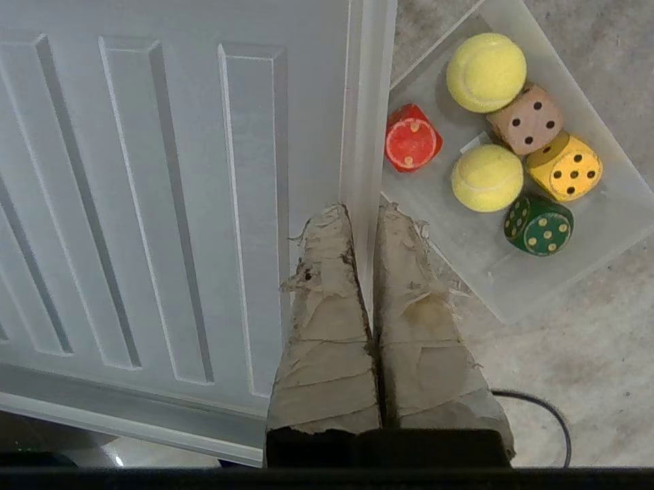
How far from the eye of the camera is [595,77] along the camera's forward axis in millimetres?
421

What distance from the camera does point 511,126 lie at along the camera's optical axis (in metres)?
0.390

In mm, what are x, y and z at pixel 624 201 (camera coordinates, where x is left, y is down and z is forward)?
(-283, -41, 417)

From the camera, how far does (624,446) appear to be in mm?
621

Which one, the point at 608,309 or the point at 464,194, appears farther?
the point at 608,309

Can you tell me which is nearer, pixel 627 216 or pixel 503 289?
pixel 627 216

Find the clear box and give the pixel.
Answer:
(628, 211)

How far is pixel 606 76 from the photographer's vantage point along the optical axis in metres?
0.420

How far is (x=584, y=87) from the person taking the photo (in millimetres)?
426

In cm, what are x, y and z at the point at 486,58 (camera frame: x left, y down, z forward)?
(-13.3, -15.6, 36.5)

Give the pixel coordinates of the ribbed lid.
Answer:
(90,177)

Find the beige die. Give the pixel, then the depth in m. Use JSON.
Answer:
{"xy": [525, 118], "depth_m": 0.387}

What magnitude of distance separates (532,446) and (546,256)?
12.82 inches

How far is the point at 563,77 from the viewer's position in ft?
1.157

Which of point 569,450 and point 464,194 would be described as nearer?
point 464,194

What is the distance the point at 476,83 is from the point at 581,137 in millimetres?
112

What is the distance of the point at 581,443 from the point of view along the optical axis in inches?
24.35

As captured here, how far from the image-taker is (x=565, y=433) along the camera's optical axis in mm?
613

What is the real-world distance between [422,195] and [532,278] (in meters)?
0.146

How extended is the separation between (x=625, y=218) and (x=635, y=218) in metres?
0.010
